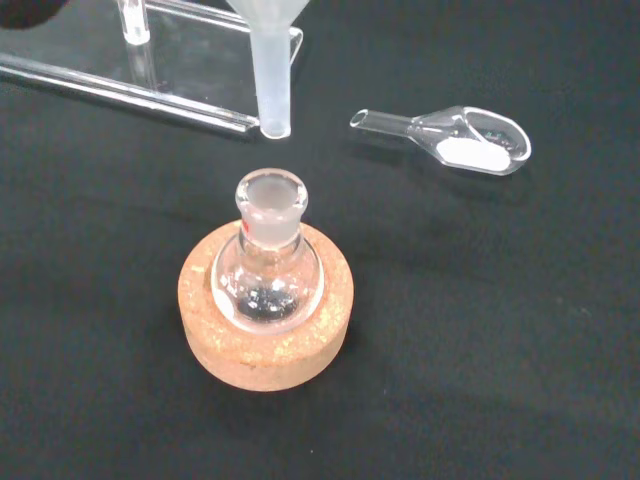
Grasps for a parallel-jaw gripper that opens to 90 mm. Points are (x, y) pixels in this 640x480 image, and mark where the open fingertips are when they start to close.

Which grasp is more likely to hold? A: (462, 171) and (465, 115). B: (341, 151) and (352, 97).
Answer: A

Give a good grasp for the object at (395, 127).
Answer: [[436, 105], [440, 174]]

